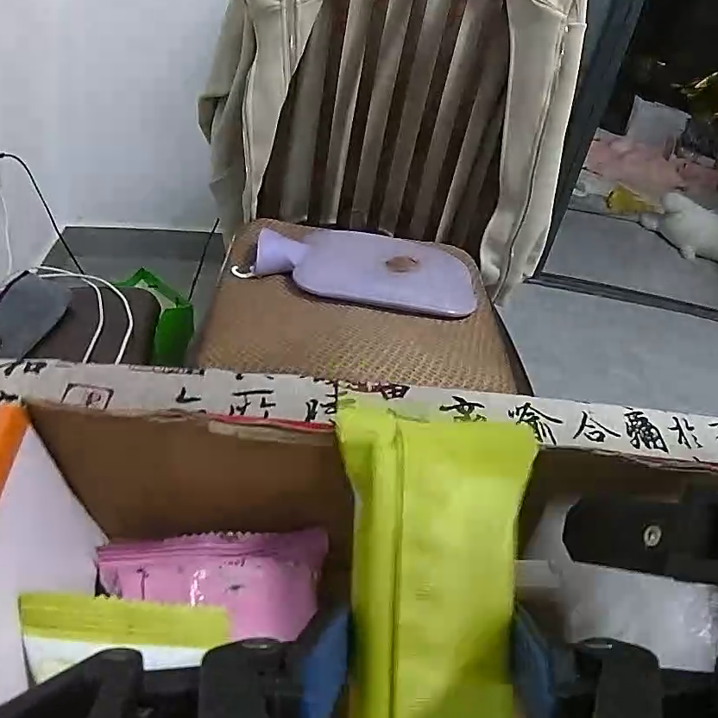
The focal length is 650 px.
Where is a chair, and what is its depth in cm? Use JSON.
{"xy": [375, 99], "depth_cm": 83.7}
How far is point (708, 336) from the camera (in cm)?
193.9
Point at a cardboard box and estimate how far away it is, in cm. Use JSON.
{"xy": [184, 471], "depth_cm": 17.5}
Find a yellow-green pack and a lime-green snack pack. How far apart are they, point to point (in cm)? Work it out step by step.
Yellow-green pack: at (116, 625), depth ≈ 14.5 cm
Lime-green snack pack: at (434, 574), depth ≈ 14.1 cm
Difference in the image plane ≈ 8.2 cm
Depth difference = 14.5 − 14.1 = 0.4 cm
Total distance = √(difference in the image plane² + depth difference²) = √(8.2² + 0.4²) = 8.2 cm
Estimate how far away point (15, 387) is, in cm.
23.5
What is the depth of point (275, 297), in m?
0.768
